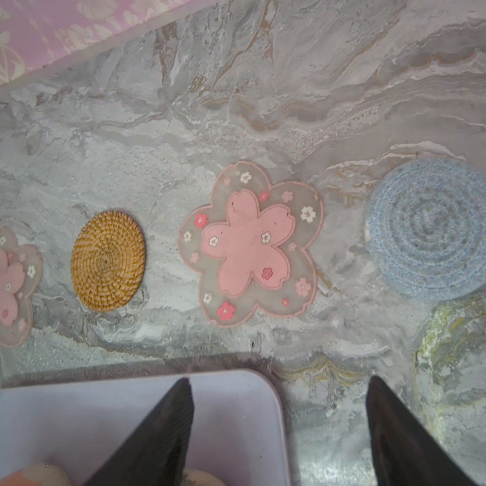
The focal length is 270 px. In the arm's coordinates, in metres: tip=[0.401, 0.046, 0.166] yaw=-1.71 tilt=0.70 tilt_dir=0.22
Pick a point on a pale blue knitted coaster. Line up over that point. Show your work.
Pale blue knitted coaster: at (438, 225)
Going straight down, the gripper lands at: (325, 333)
Offset right in the picture ~ 0.094 m
Offset up in the picture ~ 0.085 m
Picture right, in the arm's axes = (cos(yaw), sin(yaw)) = (cos(-1.71), sin(-1.71)) = (-0.139, -0.990)
Picture up, in the arm's axes = (-sin(yaw), cos(yaw)) = (0.990, -0.139)
Move = offset right * picture right + offset up * picture up = 0.094 * (-0.139, -0.990) + 0.085 * (0.990, -0.139) = (0.071, -0.105) m
Goal = tip + move = (0.401, 0.046) + (0.071, -0.105) = (0.472, -0.059) m
Distance to move = sqrt(0.071**2 + (-0.105)**2) = 0.127 m
Already lined up (within 0.02 m)? 0.127 >= 0.02, so no
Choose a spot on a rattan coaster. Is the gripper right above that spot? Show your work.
Rattan coaster: at (109, 252)
Going straight down, the gripper lands at: (325, 333)
Offset right in the picture ~ -0.244 m
Offset up in the picture ~ 0.073 m
Picture right, in the arm's axes = (cos(yaw), sin(yaw)) = (cos(-1.71), sin(-1.71)) = (-0.139, -0.990)
Picture up, in the arm's axes = (-sin(yaw), cos(yaw)) = (0.990, -0.139)
Move = offset right * picture right + offset up * picture up = -0.244 * (-0.139, -0.990) + 0.073 * (0.990, -0.139) = (0.106, 0.231) m
Goal = tip + move = (0.401, 0.046) + (0.106, 0.231) = (0.507, 0.277) m
Distance to move = sqrt(0.106**2 + 0.231**2) = 0.254 m
Lined up (within 0.02 m)? 0.254 >= 0.02, so no
